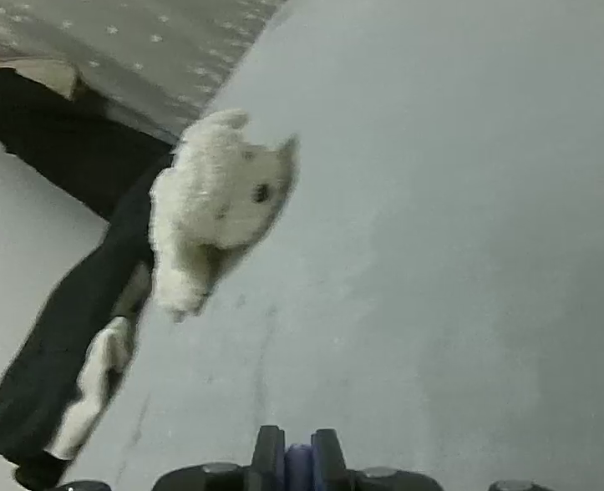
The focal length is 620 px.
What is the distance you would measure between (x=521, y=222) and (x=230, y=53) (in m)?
2.355

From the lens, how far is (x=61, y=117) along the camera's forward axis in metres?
2.493

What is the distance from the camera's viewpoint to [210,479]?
3.72 inches

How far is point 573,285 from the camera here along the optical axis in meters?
0.235

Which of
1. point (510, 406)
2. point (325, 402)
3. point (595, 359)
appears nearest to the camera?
point (595, 359)

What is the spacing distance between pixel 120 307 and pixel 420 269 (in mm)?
786

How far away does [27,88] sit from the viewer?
2.412 meters

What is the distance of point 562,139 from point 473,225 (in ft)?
0.219

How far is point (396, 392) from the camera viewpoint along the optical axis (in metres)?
0.305

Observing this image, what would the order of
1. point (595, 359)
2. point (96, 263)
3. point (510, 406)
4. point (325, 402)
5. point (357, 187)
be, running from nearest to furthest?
point (595, 359) < point (510, 406) < point (325, 402) < point (357, 187) < point (96, 263)

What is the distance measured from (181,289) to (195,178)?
139mm

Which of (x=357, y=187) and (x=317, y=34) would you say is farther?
(x=317, y=34)

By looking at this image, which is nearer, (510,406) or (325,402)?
(510,406)

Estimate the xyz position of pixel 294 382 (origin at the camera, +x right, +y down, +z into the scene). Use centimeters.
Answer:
(-0.5, 9.2, 41.1)

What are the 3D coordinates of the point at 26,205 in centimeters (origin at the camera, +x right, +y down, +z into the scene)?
(-115.1, -18.0, 243.3)

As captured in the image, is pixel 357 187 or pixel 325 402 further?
pixel 357 187

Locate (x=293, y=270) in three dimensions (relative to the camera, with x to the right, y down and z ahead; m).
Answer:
(-0.007, 0.020, 0.514)

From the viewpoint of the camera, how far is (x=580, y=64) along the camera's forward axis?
0.984 feet

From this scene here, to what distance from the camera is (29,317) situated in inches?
84.00

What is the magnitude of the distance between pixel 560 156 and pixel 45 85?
2.580 metres

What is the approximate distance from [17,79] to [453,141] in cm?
250.1

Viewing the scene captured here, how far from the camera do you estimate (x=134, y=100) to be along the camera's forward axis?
2616 millimetres

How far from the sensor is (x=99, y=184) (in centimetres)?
262.4
